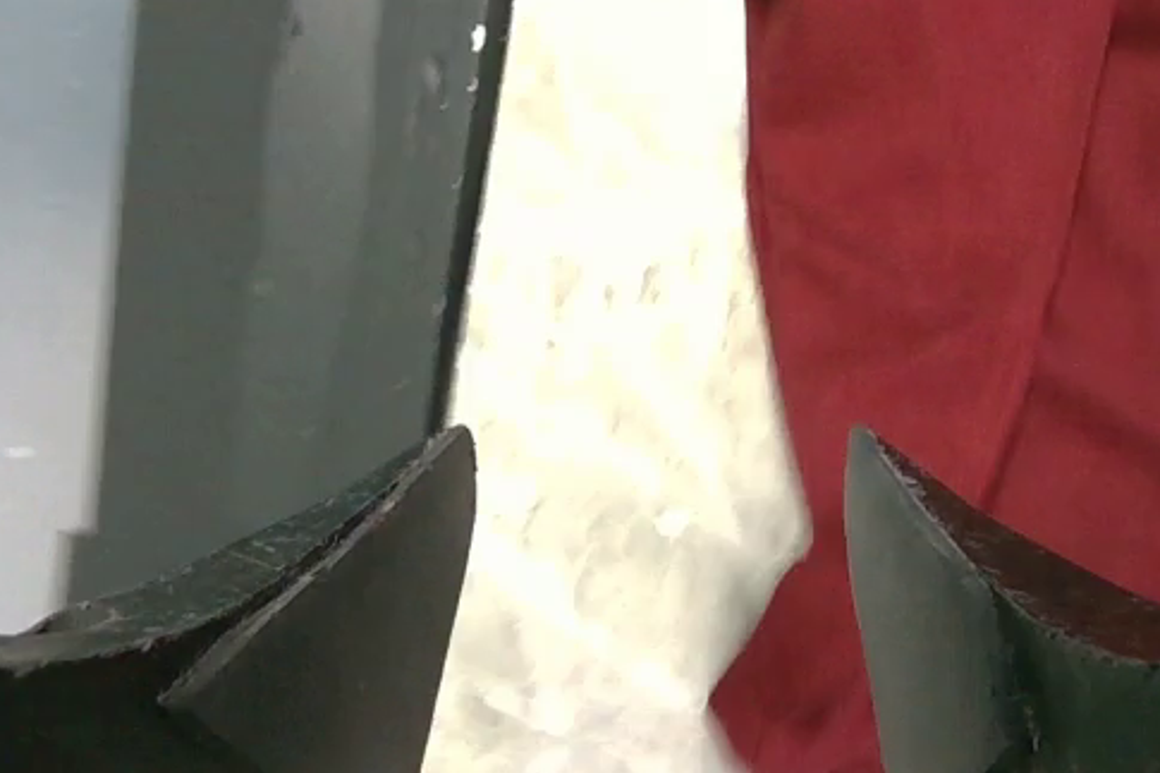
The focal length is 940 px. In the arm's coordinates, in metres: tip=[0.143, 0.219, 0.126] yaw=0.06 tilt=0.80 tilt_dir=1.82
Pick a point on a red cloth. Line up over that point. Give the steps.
Red cloth: at (1091, 25)
Going straight down, the gripper lands at: (757, 367)
Error right in the image ~ 0.084 m
Error up in the image ~ 0.087 m
Image right, in the arm's axes = (cos(yaw), sin(yaw)) = (cos(0.06), sin(0.06)) = (0.998, 0.060)
Image up, in the arm's axes = (-sin(yaw), cos(yaw)) = (-0.060, 0.998)
Move = error right * image right + error up * image up = 0.084 * (0.998, 0.060) + 0.087 * (-0.060, 0.998) = (0.079, 0.092) m
New position = tip + move = (0.143, 0.219) + (0.079, 0.092) = (0.222, 0.311) m
Length of the move = sqrt(0.079**2 + 0.092**2) = 0.121 m
Lined up before moving (within 0.02 m)? 0.121 >= 0.02, so no
